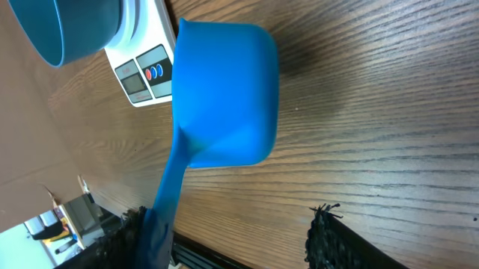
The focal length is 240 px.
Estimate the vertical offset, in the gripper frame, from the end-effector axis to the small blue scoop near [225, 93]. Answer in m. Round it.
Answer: It's 0.04 metres up.
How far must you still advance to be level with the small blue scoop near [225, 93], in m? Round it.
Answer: 0.04 metres along the approach axis.
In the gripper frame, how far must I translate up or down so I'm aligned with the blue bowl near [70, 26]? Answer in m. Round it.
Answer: It's 0.07 metres up.
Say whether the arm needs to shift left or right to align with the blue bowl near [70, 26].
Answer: Should be left.
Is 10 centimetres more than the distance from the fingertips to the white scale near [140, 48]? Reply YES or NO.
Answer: NO
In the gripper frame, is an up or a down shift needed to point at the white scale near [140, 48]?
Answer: You'd move up.
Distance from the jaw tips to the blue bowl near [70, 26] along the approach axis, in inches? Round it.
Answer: 6 inches in the pointing direction.
